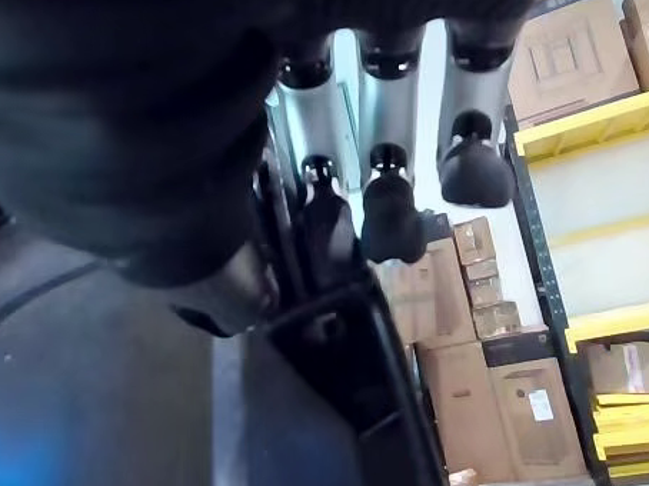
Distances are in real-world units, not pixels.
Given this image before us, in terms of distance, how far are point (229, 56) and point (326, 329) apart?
7.7cm

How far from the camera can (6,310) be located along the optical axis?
0.537ft

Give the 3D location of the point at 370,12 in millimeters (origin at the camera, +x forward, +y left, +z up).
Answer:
(73, -7, 36)

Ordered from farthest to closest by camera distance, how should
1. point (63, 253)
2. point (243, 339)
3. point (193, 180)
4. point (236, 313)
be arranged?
1. point (63, 253)
2. point (243, 339)
3. point (236, 313)
4. point (193, 180)

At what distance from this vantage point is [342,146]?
0.14 m

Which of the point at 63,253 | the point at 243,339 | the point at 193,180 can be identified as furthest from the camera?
the point at 63,253

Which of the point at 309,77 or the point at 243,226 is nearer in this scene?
the point at 243,226

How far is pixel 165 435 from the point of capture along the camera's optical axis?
11.4 centimetres

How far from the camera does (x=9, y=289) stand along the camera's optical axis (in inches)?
6.69

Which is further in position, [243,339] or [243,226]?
[243,339]

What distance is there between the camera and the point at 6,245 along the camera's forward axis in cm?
18.8

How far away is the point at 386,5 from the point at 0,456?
0.16 meters

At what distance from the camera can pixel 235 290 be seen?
3.26 inches

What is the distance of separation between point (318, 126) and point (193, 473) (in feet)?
0.32

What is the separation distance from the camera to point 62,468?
12.1 cm

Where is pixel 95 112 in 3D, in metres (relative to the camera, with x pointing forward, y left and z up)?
(0.052, 0.025, 0.014)

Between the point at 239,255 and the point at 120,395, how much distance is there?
0.07 metres

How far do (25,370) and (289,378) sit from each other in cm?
8.8

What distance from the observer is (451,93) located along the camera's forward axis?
0.384 ft

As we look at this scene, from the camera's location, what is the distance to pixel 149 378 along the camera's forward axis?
12.3 cm

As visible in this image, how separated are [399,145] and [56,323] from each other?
0.399 ft

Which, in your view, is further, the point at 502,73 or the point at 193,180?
the point at 502,73

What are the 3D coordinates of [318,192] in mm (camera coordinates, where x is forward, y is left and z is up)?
(129, 2, 14)
